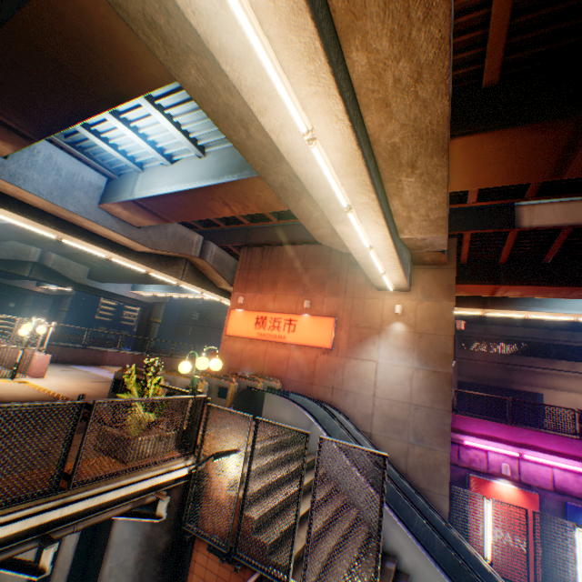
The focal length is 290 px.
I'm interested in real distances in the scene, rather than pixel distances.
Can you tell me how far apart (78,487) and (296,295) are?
12721 millimetres

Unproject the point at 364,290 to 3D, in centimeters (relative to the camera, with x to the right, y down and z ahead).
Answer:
(365, -2, 1452)

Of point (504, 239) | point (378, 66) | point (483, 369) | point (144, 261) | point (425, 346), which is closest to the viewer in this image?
point (378, 66)

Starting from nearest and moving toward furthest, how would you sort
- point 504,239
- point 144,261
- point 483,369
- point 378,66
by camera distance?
point 378,66, point 504,239, point 144,261, point 483,369

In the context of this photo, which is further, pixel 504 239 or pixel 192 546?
pixel 504 239

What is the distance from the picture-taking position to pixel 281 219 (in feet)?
49.8

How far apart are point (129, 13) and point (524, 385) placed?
39653 millimetres

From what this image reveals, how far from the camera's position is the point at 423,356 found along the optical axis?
41.1 ft

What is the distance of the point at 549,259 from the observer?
14078 mm

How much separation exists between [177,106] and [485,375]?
1454 inches

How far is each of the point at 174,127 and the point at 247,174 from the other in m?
2.83

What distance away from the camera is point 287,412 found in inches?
392

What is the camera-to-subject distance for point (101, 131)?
10.7 m

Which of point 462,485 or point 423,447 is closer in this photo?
point 423,447

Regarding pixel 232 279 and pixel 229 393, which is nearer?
pixel 229 393

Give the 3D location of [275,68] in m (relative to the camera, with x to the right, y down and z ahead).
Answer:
(-0.22, -3.13, 4.10)

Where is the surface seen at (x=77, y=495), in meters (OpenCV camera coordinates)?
(-3.09, 2.96, 4.21)

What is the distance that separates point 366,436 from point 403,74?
1260 cm

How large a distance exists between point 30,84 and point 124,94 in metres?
2.37

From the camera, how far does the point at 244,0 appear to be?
336cm

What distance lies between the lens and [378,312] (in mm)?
13906

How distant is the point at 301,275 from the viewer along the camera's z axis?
1641cm

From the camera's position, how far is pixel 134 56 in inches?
232
